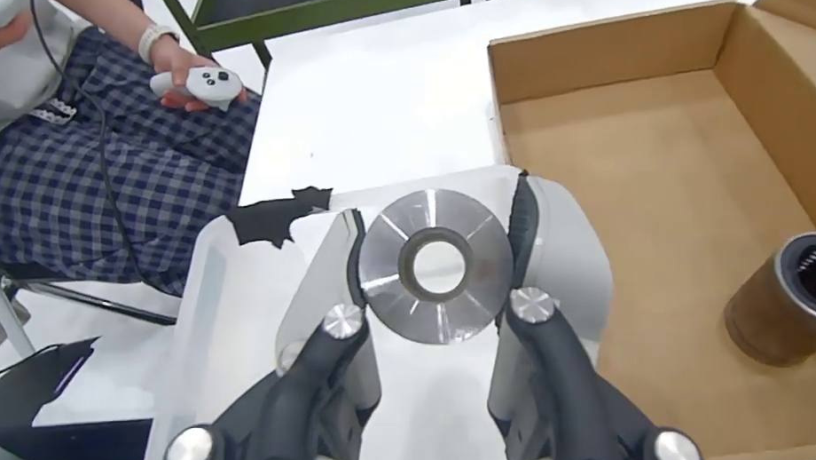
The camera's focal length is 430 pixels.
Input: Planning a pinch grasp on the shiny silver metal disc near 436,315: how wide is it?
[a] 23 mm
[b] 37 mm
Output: [b] 37 mm
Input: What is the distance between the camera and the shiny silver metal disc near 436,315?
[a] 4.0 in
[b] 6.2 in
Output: [a] 4.0 in
